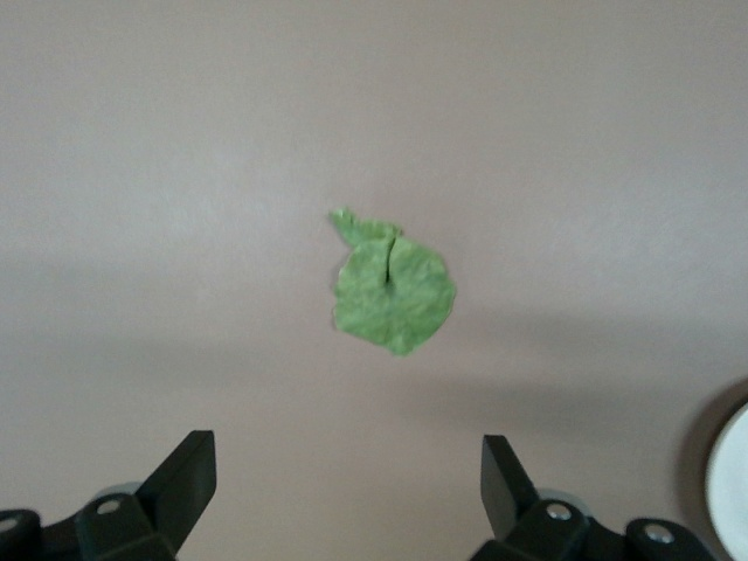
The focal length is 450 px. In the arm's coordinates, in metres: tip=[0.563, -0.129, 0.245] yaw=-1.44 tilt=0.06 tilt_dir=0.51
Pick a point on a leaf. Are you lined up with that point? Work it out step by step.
Leaf: at (388, 286)
Spot straight below the gripper: (373, 344)
Gap right in the picture ≈ 0.015 m
Gap up in the picture ≈ 0.052 m
Picture right, in the arm's axes = (cos(yaw), sin(yaw)) = (cos(-1.44), sin(-1.44)) = (0.130, -0.991)
Picture up, in the arm's axes = (-sin(yaw), cos(yaw)) = (0.991, 0.130)
Move = gap right · picture right + gap up · picture up = 0.015 · (0.130, -0.991) + 0.052 · (0.991, 0.130) = (0.053, -0.008) m
Target = tip + move = (0.563, -0.129) + (0.053, -0.008) = (0.616, -0.137) m
Length of the move = √(0.053² + (-0.008)²) = 0.054 m
Lined up (within 0.02 m)? 0.054 ≥ 0.02, so no
